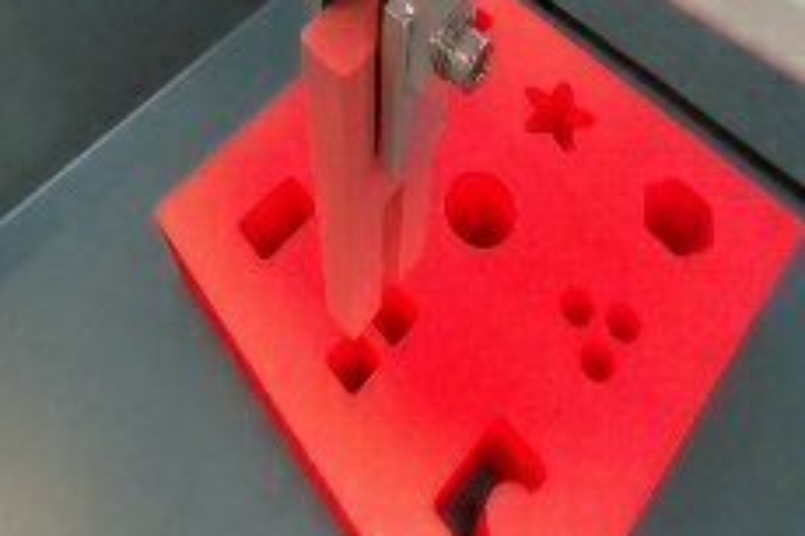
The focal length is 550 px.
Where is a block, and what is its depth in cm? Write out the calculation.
Position in the image: (488, 439)
Endpoints: (316, 483), (628, 87)
Span in the image = sqrt((628 - 316)**2 + (483 - 87)**2) = 504 px
Real span ~ 22.8 cm
Distance from the camera = focal length * real span / span in the image = 550 * 22.8 / 504 = 24.9 cm
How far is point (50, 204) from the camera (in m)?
0.350
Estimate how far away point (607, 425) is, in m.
0.223
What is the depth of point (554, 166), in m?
0.280
